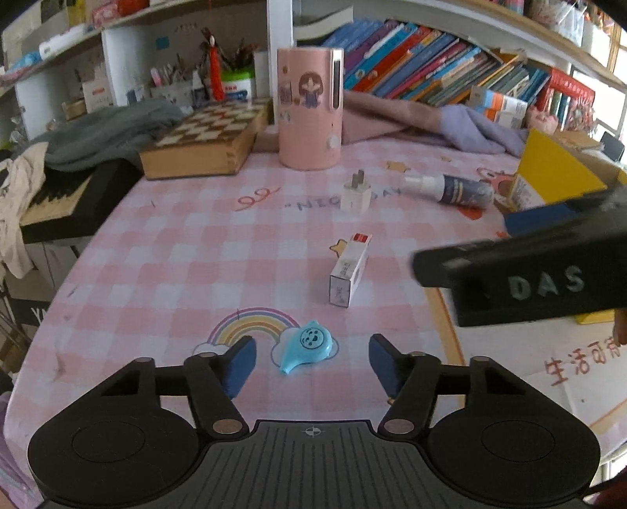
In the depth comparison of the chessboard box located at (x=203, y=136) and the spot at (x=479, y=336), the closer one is the spot at (x=479, y=336).
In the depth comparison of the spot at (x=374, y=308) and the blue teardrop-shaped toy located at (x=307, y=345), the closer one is the blue teardrop-shaped toy located at (x=307, y=345).
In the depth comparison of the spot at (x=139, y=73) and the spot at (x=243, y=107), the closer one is the spot at (x=243, y=107).
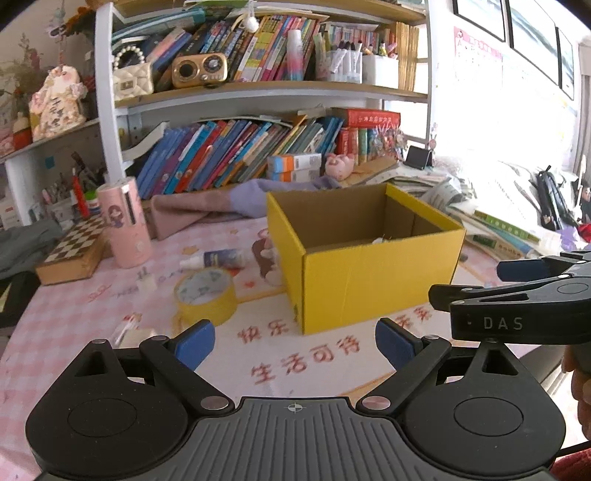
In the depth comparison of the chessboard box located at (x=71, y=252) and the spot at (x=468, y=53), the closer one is the chessboard box located at (x=71, y=252).
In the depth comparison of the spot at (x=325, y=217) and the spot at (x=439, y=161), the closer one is the spot at (x=325, y=217).
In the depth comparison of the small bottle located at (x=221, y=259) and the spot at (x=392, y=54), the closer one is the small bottle located at (x=221, y=259).
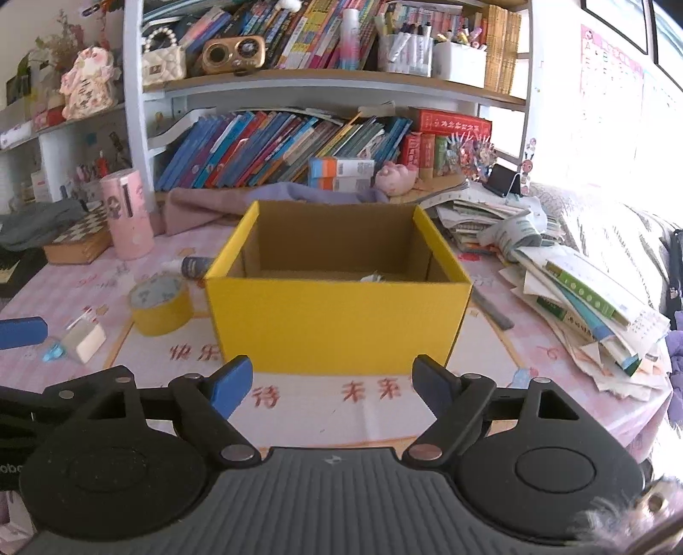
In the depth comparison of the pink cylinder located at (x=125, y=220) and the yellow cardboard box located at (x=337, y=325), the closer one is the yellow cardboard box.
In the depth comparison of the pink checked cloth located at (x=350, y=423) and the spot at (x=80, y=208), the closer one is the pink checked cloth located at (x=350, y=423).
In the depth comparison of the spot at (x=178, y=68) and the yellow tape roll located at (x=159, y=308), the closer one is the yellow tape roll located at (x=159, y=308).
